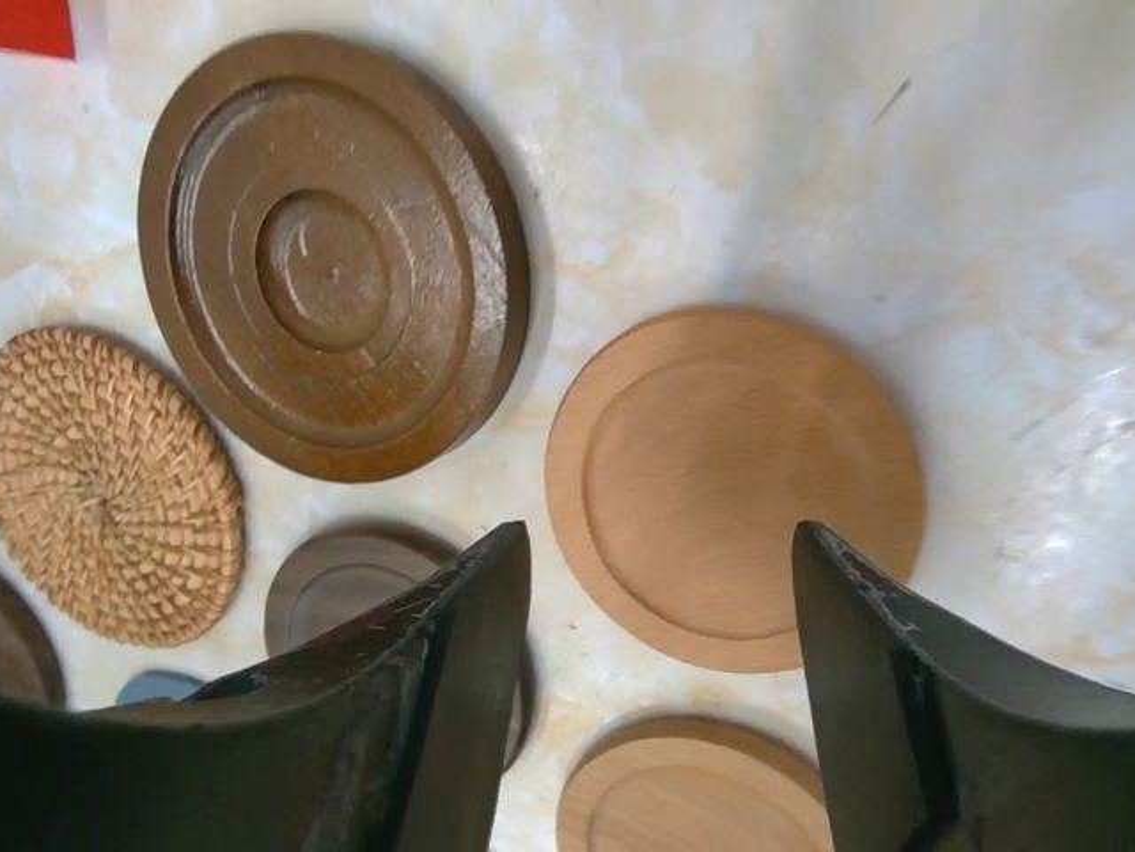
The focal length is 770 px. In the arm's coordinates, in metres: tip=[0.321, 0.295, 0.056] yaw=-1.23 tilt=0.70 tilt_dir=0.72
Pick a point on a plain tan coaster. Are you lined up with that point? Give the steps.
Plain tan coaster: pixel (736, 480)
Spot straight below the gripper: (706, 487)
Offset right in the picture: about 0.007 m
Offset up in the picture: about 0.002 m
Picture right, in the arm's axes = (cos(yaw), sin(yaw)) = (cos(-1.23), sin(-1.23)) = (0.334, -0.942)
Picture up, in the arm's axes = (-sin(yaw), cos(yaw)) = (0.942, 0.334)
Move = offset right * picture right + offset up * picture up = 0.007 * (0.334, -0.942) + 0.002 * (0.942, 0.334) = (0.004, -0.006) m
New position = tip + move = (0.321, 0.295) + (0.004, -0.006) = (0.325, 0.289) m
Length of the move = sqrt(0.004^2 + (-0.006)^2) = 0.007 m
Lined up (within 0.02 m)? 0.007 < 0.02, so yes
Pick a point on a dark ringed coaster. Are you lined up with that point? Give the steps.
Dark ringed coaster: pixel (334, 249)
Spot straight below the gripper: (706, 487)
Offset right in the picture: about -0.098 m
Offset up in the picture: about 0.054 m
Picture right, in the arm's axes = (cos(yaw), sin(yaw)) = (cos(-1.23), sin(-1.23)) = (0.334, -0.942)
Picture up, in the arm's axes = (-sin(yaw), cos(yaw)) = (0.942, 0.334)
Move = offset right * picture right + offset up * picture up = -0.098 * (0.334, -0.942) + 0.054 * (0.942, 0.334) = (0.018, 0.110) m
New position = tip + move = (0.321, 0.295) + (0.018, 0.110) = (0.339, 0.405) m
Length of the move = sqrt(0.018^2 + 0.110^2) = 0.111 m
Lined up (within 0.02 m)? 0.111 >= 0.02, so no
